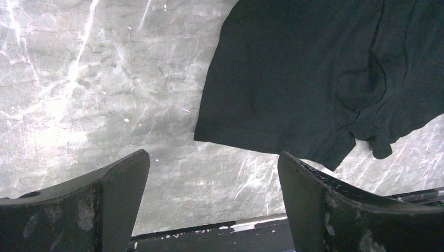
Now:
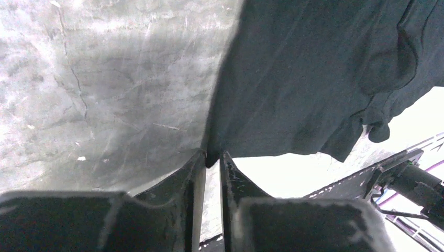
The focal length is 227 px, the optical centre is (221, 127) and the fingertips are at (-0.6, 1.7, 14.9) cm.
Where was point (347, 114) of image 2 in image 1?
[334, 126]
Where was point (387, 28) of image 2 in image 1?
[354, 51]
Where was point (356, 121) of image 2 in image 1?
[344, 133]
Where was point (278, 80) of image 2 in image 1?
[256, 85]
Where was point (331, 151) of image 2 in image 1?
[321, 160]
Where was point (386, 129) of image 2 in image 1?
[385, 146]
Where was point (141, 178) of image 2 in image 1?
[162, 144]
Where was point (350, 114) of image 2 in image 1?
[337, 127]
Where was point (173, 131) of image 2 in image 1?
[185, 113]
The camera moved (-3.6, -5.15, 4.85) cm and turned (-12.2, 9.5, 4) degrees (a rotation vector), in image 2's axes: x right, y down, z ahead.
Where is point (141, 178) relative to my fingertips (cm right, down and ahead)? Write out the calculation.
Same point in image 1: (162, 144)
Lens distortion: small
With the camera's turn undone = (162, 144) rotated by (12.2, -9.5, -4) degrees = (119, 101)
Disparity in y = 101 − 178 = -77 px
Pixels from centre = 101 − 127 = -26 px
Depth = (focal length × move down − pixels from centre × move ahead) ÷ disparity = (227 × (-5.15) − (-26) × 4.85) ÷ (-77) = (-1169.05 − (-126.1)) ÷ (-77) = -1042.95 ÷ (-77) = 13.5 cm
Right of the camera = (x − centre x) × depth ÷ focal length = (141 − 221) × 13.5 ÷ 227 = -4.8 cm
Down from the camera = (y − centre y) × depth ÷ focal length = (178 − 127) × 13.5 ÷ 227 = 3.0 cm
From the fingertips = (right, down, depth) − fingertips = (-4.8, 3.0, 13.5) − (-0.6, 1.7, 14.9) = (-4.2, 1.3, -1.4) cm
Between the fingers? maybe
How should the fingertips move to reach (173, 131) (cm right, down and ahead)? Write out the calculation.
Same point in image 1: (185, 113)
Lens distortion: small
With the camera's turn undone = (185, 113) rotated by (12.2, -9.5, -4) degrees = (140, 65)
Disparity in y = 65 − 131 = -66 px
Pixels from centre = 65 − 127 = -62 px
Depth = (focal length × move down − pixels from centre × move ahead) ÷ disparity = (227 × (-5.15) − (-62) × 4.85) ÷ (-66) = (-1169.05 − (-300.7)) ÷ (-66) = -868.35 ÷ (-66) = 13.2 cm
Right of the camera = (x − centre x) × depth ÷ focal length = (173 − 221) × 13.2 ÷ 227 = -2.8 cm
Down from the camera = (y − centre y) × depth ÷ focal length = (131 − 127) × 13.2 ÷ 227 = 0.2 cm
From the fingertips = (right, down, depth) − fingertips = (-2.8, 0.2, 13.2) − (-0.6, 1.7, 14.9) = (-2.2, -1.5, -1.7) cm
Between the fingers? no
